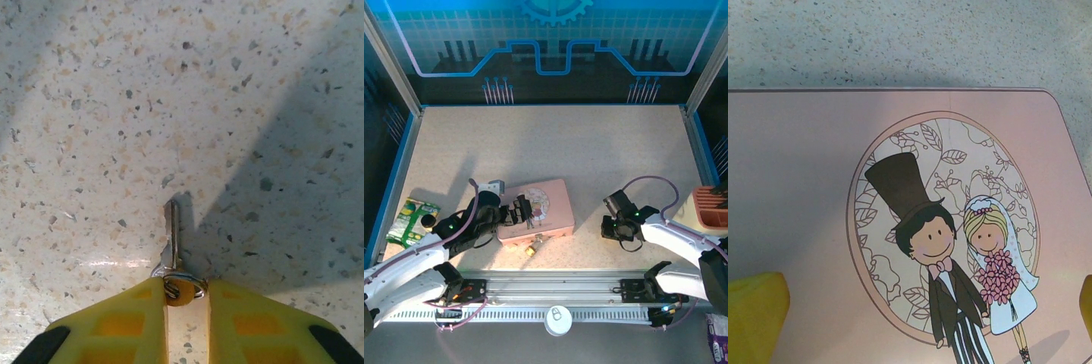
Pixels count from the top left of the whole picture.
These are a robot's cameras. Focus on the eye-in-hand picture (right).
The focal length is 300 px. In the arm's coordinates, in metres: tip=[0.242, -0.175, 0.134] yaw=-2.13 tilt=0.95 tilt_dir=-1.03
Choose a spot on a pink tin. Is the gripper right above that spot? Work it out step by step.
Pink tin: at (778, 190)
Spot straight below the gripper: (885, 288)
Offset right in the picture ≈ -0.047 m
Offset up in the picture ≈ 0.035 m
Picture right, in the arm's axes = (cos(yaw), sin(yaw)) = (cos(-2.13), sin(-2.13)) = (-0.531, -0.848)
Picture up, in the arm's axes = (-sin(yaw), cos(yaw)) = (0.848, -0.531)
Move = offset right * picture right + offset up * picture up = -0.047 * (-0.531, -0.848) + 0.035 * (0.848, -0.531) = (0.055, 0.021) m
New position = tip + move = (0.242, -0.175) + (0.055, 0.021) = (0.297, -0.154) m
Distance to move = sqrt(0.055^2 + 0.021^2) = 0.059 m
Lined up (within 0.02 m)? 0.059 >= 0.02, so no
